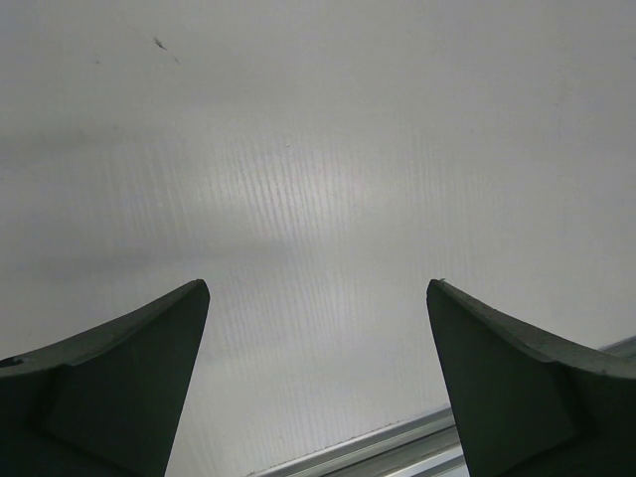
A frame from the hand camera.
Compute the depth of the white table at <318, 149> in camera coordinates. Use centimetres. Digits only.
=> 24.4
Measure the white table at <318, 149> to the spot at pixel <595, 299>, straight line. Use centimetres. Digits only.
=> 29.4
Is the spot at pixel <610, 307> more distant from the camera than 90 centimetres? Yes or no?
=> No
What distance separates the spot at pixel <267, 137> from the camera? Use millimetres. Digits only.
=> 232
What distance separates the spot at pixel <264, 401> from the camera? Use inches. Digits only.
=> 10.0
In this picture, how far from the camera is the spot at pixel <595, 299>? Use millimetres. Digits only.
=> 350
